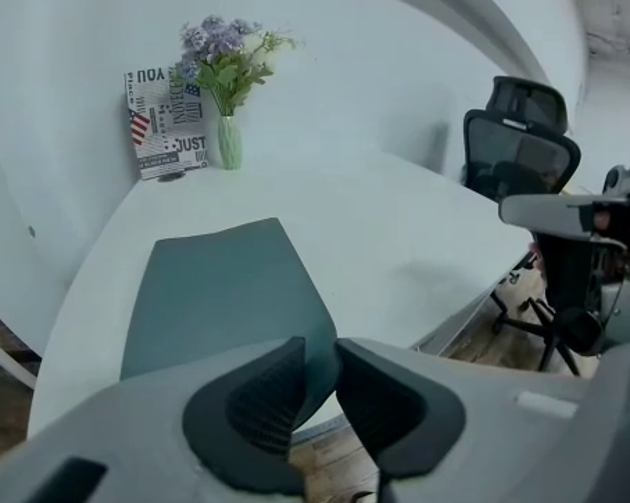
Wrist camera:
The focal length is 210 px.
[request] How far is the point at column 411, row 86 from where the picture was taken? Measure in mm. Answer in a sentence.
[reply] The distance between the camera and the point at column 411, row 86 comes out to 613 mm.
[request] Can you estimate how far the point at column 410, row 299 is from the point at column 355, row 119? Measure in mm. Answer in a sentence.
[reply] The estimated distance from the point at column 410, row 299 to the point at column 355, row 119 is 659 mm.
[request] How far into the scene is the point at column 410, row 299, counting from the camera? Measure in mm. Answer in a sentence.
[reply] The z-distance from the camera to the point at column 410, row 299 is 184 mm.
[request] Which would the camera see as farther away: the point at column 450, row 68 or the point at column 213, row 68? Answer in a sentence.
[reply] Between the point at column 450, row 68 and the point at column 213, row 68, the greater distance from the camera belongs to the point at column 450, row 68.
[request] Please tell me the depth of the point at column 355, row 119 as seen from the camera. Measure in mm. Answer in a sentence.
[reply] The scene depth at the point at column 355, row 119 is 621 mm.
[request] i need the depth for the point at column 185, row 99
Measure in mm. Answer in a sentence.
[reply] From the viewpoint of this photo, the point at column 185, row 99 is 372 mm away.
